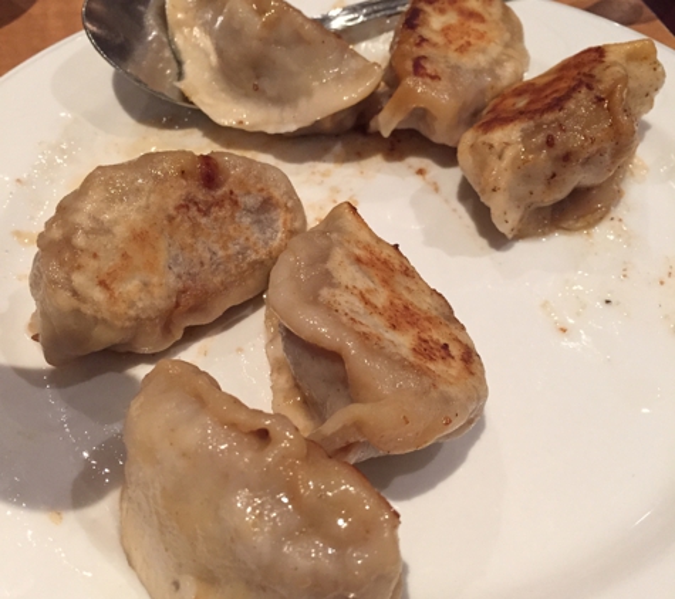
width across the pan-fried dumpling @ column 158, row 250	0.05 m
the pan-fried dumpling @ column 158, row 250 distance from lens	0.26 m
the pan-fried dumpling @ column 158, row 250 max extent	0.07 m
